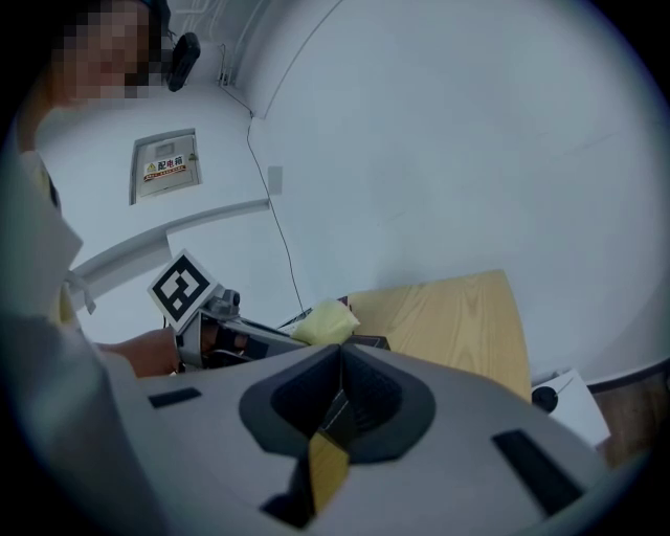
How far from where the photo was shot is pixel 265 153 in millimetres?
905

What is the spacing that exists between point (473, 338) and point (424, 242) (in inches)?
14.49

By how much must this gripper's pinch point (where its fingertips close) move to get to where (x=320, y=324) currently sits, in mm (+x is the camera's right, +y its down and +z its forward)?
(-16, 16, 77)

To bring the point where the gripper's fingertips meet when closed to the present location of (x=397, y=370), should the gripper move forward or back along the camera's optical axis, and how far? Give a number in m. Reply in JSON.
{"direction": "back", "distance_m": 0.043}

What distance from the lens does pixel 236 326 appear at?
5.43 inches

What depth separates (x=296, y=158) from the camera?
0.789 meters

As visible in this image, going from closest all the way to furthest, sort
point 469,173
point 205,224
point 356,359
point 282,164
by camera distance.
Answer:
point 356,359, point 469,173, point 205,224, point 282,164

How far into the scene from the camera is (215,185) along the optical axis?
751 mm

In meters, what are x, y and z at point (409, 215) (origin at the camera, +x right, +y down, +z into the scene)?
(0.243, -0.180, 0.507)

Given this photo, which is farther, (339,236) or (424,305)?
(339,236)

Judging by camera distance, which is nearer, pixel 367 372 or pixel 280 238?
pixel 367 372

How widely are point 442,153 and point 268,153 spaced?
3.546ft

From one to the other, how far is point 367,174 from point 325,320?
1.899 feet

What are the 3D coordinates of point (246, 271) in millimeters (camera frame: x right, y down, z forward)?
(-559, 28, 867)

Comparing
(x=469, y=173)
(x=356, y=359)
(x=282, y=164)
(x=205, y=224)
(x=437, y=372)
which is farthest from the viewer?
(x=282, y=164)

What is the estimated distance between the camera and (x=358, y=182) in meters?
0.594

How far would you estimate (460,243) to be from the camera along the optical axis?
1.371 ft

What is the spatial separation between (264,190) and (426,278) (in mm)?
1085

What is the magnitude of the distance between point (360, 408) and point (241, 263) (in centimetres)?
98.9

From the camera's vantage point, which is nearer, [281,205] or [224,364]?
[224,364]

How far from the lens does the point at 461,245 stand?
417 millimetres

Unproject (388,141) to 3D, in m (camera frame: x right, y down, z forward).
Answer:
(0.171, -0.437, 0.452)

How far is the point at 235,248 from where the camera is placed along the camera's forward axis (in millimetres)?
838

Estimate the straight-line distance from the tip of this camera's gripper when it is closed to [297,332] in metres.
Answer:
0.094

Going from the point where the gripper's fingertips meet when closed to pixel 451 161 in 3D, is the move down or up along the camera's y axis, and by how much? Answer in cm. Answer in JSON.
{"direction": "up", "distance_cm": 36.0}

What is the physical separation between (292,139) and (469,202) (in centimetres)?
95.2

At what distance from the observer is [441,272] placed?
48.6 centimetres
